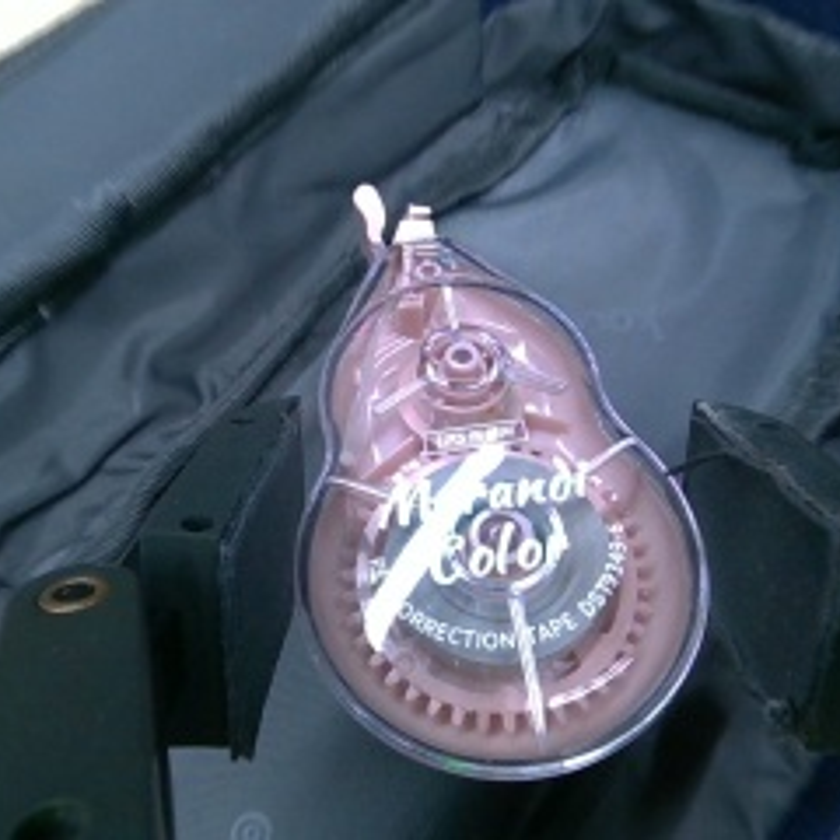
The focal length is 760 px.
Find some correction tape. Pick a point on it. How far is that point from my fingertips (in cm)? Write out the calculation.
Where the fingertips would meet: at (495, 470), depth ≈ 11.4 cm
Correction tape: at (505, 586), depth ≈ 8.4 cm
Ahead = object depth - fingertip depth = 8.4 - 11.4 = -3.0 cm
Right of the fingertips ≈ -0.1 cm
Down from the fingertips ≈ 1.1 cm
Straight-line distance = √(ahead² + right² + down²) = √((-3.0)² + (-0.1)² + 1.1²) = 3.2 cm
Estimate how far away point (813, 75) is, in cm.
16.3
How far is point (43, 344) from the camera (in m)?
0.13
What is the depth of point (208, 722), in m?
0.07
